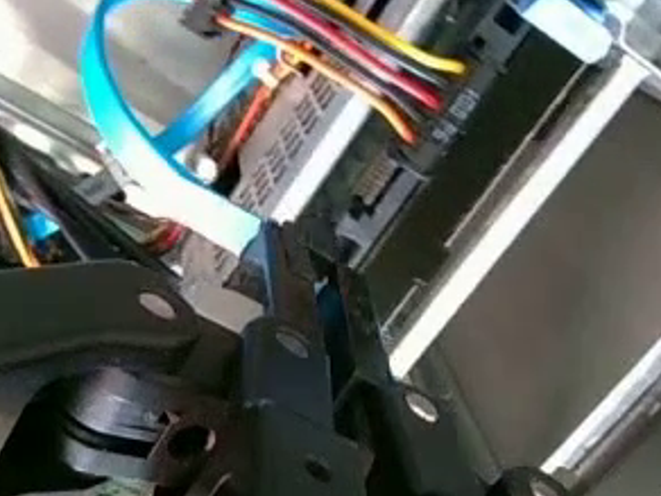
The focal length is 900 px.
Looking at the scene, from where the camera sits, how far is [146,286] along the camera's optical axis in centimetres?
11.9

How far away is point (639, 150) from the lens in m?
0.27

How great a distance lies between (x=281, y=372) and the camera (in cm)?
11.6

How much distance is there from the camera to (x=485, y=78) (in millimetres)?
169

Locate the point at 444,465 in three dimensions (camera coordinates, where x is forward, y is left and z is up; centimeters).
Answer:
(11.7, -1.5, -2.8)

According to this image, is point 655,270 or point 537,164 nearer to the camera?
point 537,164

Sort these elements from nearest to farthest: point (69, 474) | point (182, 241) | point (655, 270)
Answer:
1. point (69, 474)
2. point (655, 270)
3. point (182, 241)

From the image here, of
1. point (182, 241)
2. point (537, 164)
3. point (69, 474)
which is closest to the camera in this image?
point (69, 474)

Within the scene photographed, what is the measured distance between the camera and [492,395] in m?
0.27

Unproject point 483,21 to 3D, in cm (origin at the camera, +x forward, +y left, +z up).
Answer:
(17.3, -2.7, 4.1)

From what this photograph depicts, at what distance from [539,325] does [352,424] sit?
0.15m

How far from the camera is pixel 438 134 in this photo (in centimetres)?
17.2

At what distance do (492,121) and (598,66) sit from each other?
2.2cm

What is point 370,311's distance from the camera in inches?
5.96

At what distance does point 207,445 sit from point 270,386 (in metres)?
0.01

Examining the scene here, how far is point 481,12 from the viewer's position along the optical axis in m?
0.17

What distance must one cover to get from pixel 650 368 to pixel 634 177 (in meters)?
0.08

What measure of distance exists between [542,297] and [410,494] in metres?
0.17

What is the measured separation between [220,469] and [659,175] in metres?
0.19

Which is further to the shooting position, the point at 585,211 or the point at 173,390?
the point at 585,211

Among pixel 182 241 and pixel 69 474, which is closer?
pixel 69 474

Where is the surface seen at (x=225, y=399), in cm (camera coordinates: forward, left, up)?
(11.6, 1.4, -2.0)

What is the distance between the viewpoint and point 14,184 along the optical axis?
10.19 inches
